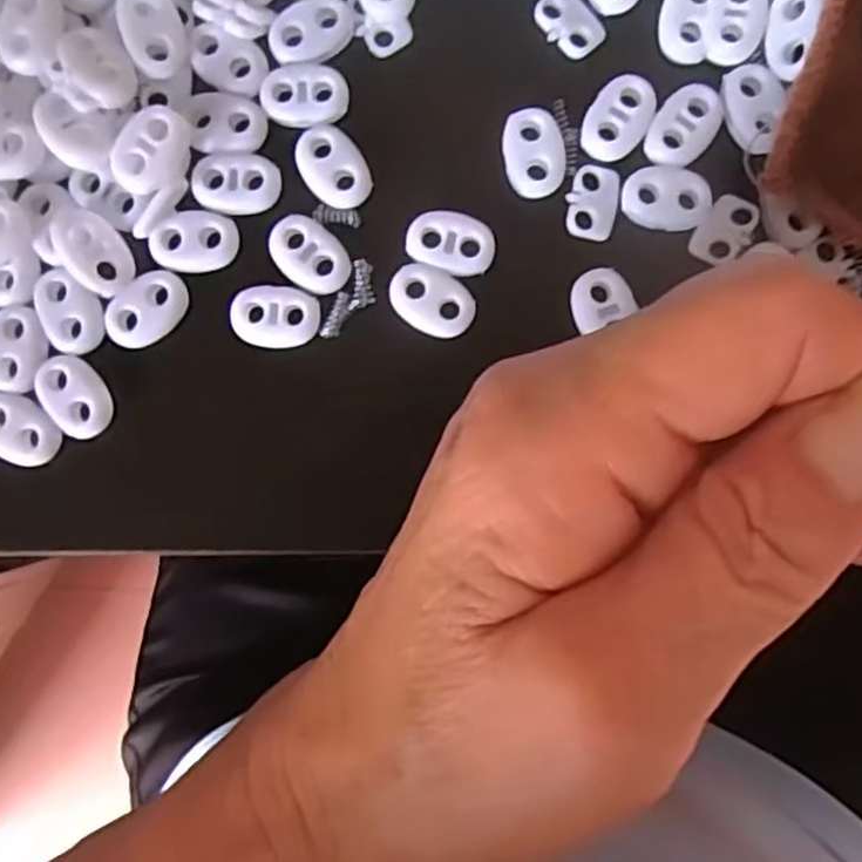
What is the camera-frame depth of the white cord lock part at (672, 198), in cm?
19.8
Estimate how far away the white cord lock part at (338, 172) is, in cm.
20.0
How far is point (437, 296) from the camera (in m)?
0.20
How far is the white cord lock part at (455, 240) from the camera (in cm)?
20.0
